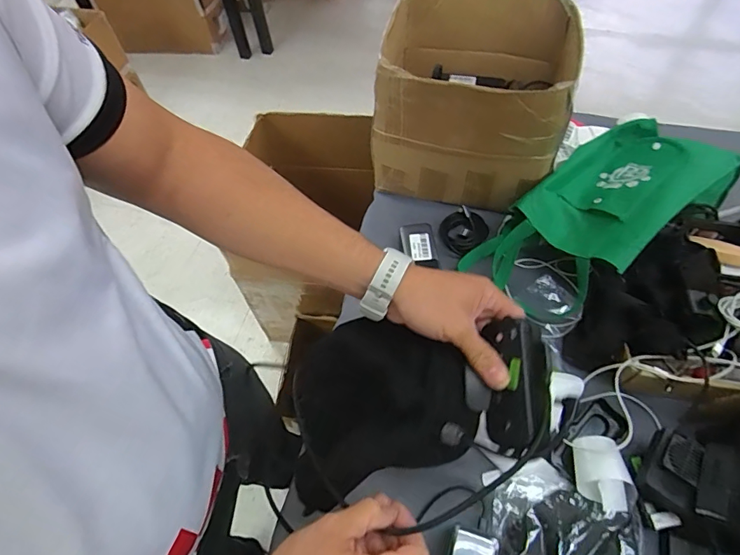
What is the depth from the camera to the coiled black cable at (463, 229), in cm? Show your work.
Edge pixels: (443, 244), (481, 217)
Physical size across the line of sight ≈ 8.1 cm
Size in the image = √((481 - 443)² + (244 - 217)²) = 47 px
Focal length ≈ 450 px
Depth = focal length × physical size / size in the image = 450 × 8.1 / 47 = 77.6 cm
